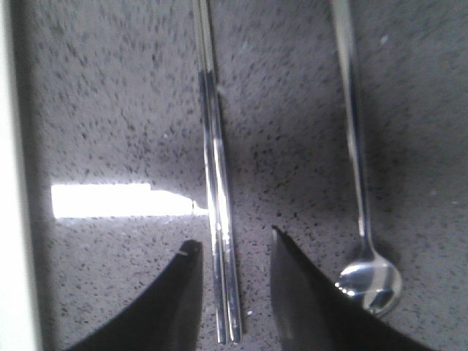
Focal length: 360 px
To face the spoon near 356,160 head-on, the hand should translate six centimetres right and one centimetre up.
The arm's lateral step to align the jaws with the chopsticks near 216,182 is one centimetre left.
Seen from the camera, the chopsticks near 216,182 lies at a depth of nineteen centimetres.
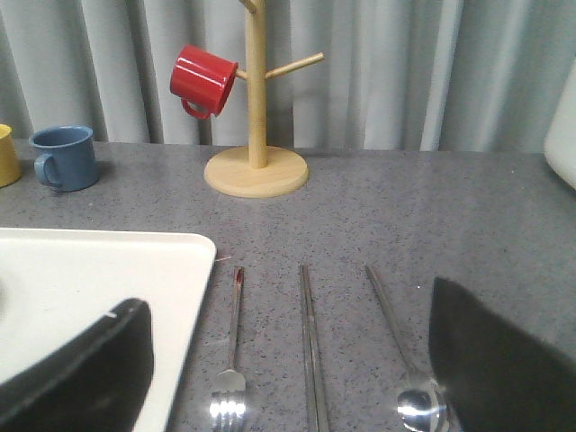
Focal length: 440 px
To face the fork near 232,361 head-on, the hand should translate five centimetres left and seventeen centimetres down.
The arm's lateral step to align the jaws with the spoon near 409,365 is nine centimetres right.
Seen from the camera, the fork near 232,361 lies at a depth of thirty-five centimetres.
